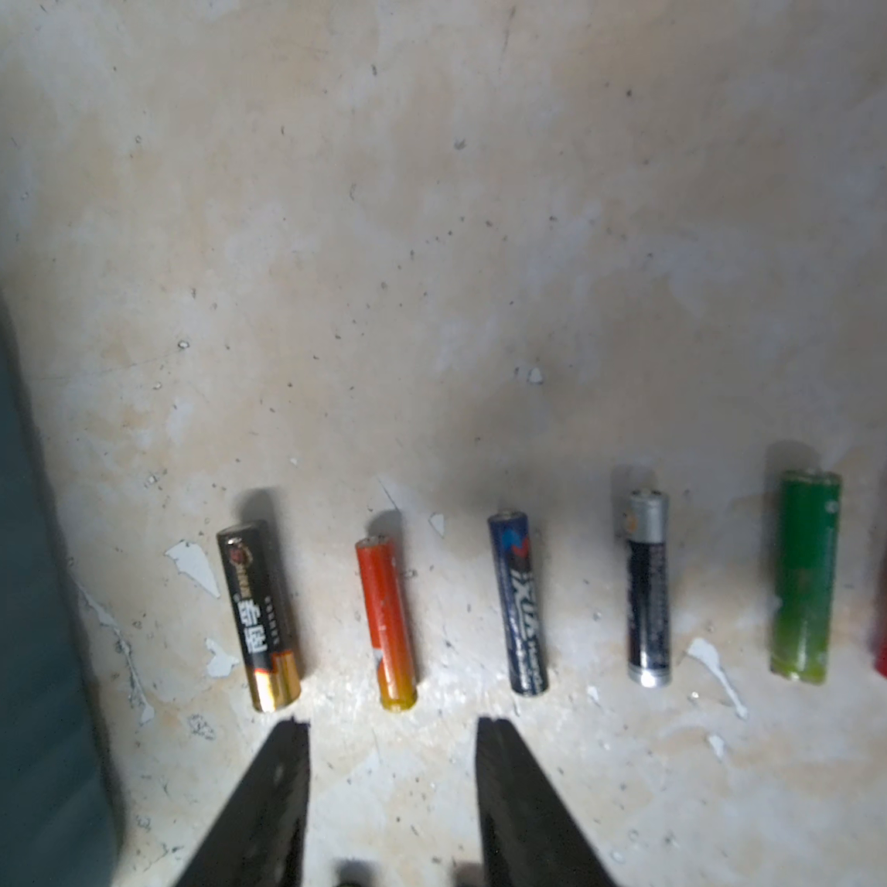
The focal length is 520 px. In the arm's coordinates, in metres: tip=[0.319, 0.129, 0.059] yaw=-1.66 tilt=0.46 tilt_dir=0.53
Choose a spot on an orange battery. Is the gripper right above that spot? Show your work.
Orange battery: at (376, 549)
Going straight down, the gripper lands at: (438, 637)
Error right in the picture ≈ -0.015 m
Error up in the picture ≈ 0.025 m
Picture right, in the arm's axes = (cos(yaw), sin(yaw)) = (cos(-1.66), sin(-1.66)) = (-0.089, -0.996)
Picture up, in the arm's axes = (-sin(yaw), cos(yaw)) = (0.996, -0.089)
Move = error right × picture right + error up × picture up = -0.015 × (-0.089, -0.996) + 0.025 × (0.996, -0.089) = (0.026, 0.013) m
New position = tip + move = (0.319, 0.129) + (0.026, 0.013) = (0.345, 0.142) m
Distance to move = √(0.026² + 0.013²) = 0.029 m
Lined up (within 0.02 m)? 0.029 ≥ 0.02, so no
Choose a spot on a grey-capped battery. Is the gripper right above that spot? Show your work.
Grey-capped battery: at (649, 636)
Going straight down, the gripper lands at: (438, 637)
Error right in the picture ≈ 0.049 m
Error up in the picture ≈ 0.010 m
Picture right, in the arm's axes = (cos(yaw), sin(yaw)) = (cos(-1.66), sin(-1.66)) = (-0.089, -0.996)
Picture up, in the arm's axes = (-sin(yaw), cos(yaw)) = (0.996, -0.089)
Move = error right × picture right + error up × picture up = 0.049 × (-0.089, -0.996) + 0.010 × (0.996, -0.089) = (0.006, -0.050) m
New position = tip + move = (0.319, 0.129) + (0.006, -0.050) = (0.325, 0.079) m
Distance to move = √(0.006² + (-0.050)²) = 0.050 m
Lined up (within 0.02 m)? 0.050 ≥ 0.02, so no
